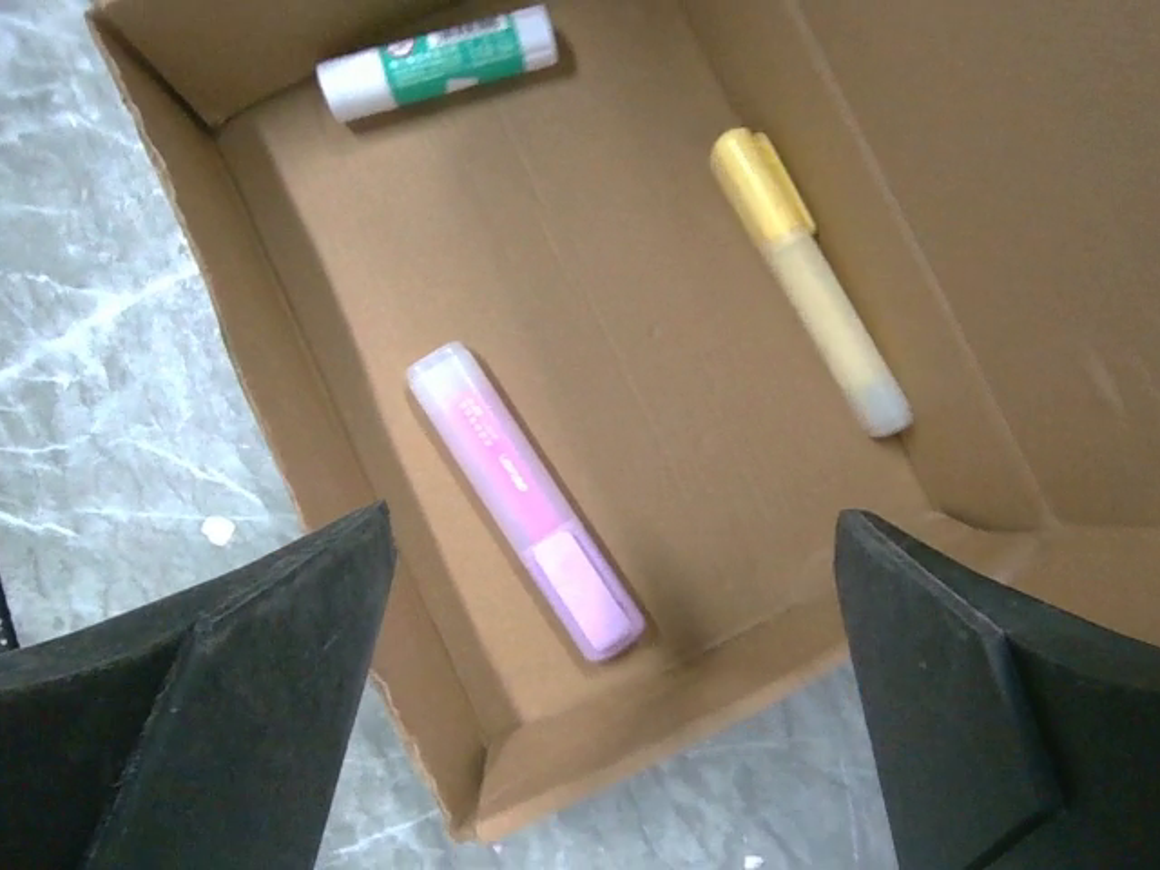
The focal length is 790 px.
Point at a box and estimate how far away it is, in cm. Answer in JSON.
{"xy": [1097, 176], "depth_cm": 16.0}
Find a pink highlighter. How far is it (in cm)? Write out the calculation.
Position in the image: (493, 454)
Edge pixels: (430, 356), (622, 650)
Size in pixels = sqrt((622 - 430)^2 + (650 - 356)^2) = 351 px
True size ≈ 11.7 cm
Distance from the camera = focal length * true size / size in pixels = 790 * 11.7 / 351 = 26.3 cm
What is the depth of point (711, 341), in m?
0.28
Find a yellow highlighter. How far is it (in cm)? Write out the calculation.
Position in the image: (745, 162)
Edge pixels: (727, 131), (895, 432)
Size in pixels = sqrt((895 - 727)^2 + (432 - 131)^2) = 345 px
True size ≈ 12.1 cm
Distance from the camera = focal length * true size / size in pixels = 790 * 12.1 / 345 = 27.7 cm
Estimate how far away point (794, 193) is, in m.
0.28
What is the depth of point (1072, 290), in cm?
18.0
